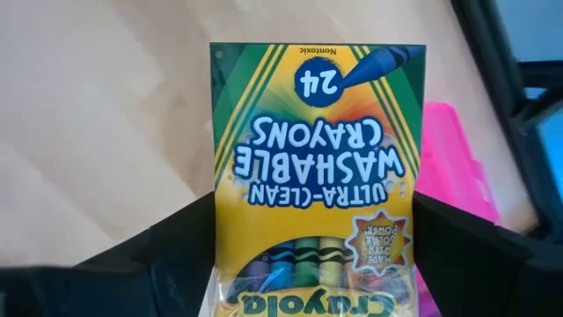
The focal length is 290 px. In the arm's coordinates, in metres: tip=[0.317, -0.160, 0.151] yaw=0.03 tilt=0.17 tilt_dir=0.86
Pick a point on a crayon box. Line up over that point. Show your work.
Crayon box: pixel (313, 167)
Where the gripper would land: (306, 207)
Offset right in the image ~ -0.001 m
Offset up in the image ~ 0.021 m
Image right, in the arm's axes = (cos(yaw), sin(yaw)) = (cos(0.03), sin(0.03)) = (1.000, 0.030)
Image up, in the arm's axes = (-sin(yaw), cos(yaw)) = (-0.030, 1.000)
Move = offset right * image right + offset up * image up = -0.001 * (1.000, 0.030) + 0.021 * (-0.030, 1.000) = (-0.002, 0.021) m
Goal = tip + move = (0.317, -0.160) + (-0.002, 0.021) = (0.315, -0.139) m
Distance to move = sqrt((-0.002)**2 + 0.021**2) = 0.021 m
Lined up already (within 0.02 m)? 0.021 >= 0.02, so no
